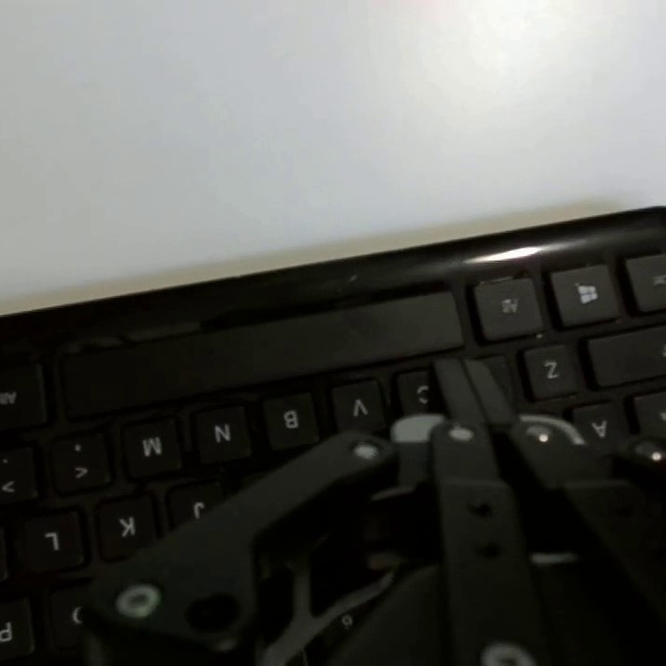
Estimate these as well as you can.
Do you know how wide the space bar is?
17 mm or so.
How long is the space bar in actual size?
Approximately 110 mm.
